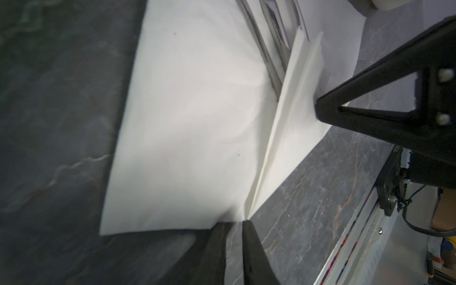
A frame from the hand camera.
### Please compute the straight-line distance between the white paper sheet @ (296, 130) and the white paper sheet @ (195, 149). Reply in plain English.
The actual distance between the white paper sheet @ (296, 130) and the white paper sheet @ (195, 149) is close to 8.1 cm.

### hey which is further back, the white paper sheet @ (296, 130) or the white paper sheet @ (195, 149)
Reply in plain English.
Of the pair the white paper sheet @ (296, 130) and the white paper sheet @ (195, 149), the one farther out is the white paper sheet @ (296, 130).

